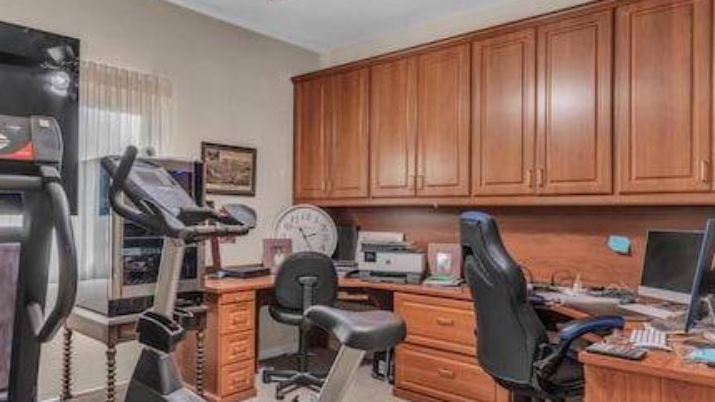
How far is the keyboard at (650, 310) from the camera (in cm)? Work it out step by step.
Edge pixels: (620, 307), (682, 314)
Real size ~ 32.8 cm
Size in the image = sqrt((682 - 620)**2 + (314 - 307)**2) = 62 px
Focal length ~ 500 px
Depth = focal length * real size / size in the image = 500 * 32.8 / 62 = 264.5 cm
